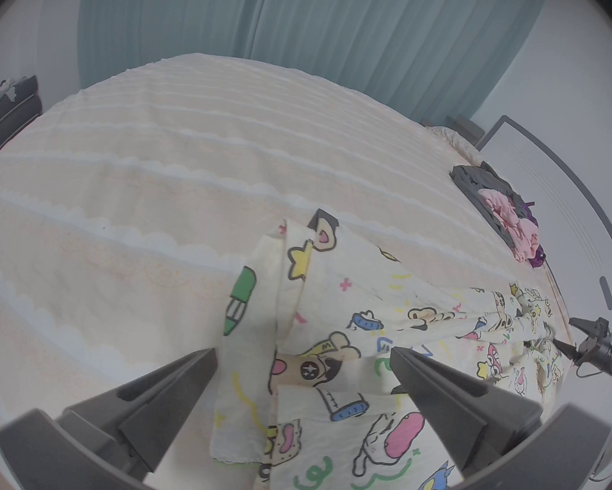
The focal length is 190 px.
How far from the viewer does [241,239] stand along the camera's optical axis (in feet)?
0.428

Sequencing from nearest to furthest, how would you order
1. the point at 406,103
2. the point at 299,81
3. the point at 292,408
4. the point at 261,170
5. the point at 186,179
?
the point at 292,408
the point at 186,179
the point at 261,170
the point at 299,81
the point at 406,103

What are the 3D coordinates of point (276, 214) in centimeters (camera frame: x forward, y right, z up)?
(15.5, -2.4, 2.5)

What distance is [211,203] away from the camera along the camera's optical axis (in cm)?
14.1

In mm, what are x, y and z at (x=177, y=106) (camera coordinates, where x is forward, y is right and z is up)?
(230, -199, 222)

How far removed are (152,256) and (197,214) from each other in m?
0.045

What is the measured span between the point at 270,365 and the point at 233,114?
0.321 m

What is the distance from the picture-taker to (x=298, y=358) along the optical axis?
0.296ft

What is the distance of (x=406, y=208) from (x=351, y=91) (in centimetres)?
88.1

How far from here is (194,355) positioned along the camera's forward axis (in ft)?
0.234

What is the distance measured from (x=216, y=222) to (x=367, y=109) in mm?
726

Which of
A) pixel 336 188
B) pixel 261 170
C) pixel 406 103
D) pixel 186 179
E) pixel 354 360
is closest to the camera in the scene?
pixel 354 360

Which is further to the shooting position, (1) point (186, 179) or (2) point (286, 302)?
(1) point (186, 179)

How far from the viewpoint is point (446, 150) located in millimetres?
733

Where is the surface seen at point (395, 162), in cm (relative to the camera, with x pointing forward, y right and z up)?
(32.7, 16.6, 15.4)

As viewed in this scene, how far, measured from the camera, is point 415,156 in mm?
425

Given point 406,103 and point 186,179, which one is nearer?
point 186,179

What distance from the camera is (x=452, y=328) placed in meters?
0.137

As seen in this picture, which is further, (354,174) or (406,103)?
(406,103)

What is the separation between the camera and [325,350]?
0.095m

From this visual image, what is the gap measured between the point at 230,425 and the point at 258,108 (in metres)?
0.394

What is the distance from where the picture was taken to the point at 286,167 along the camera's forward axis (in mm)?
200
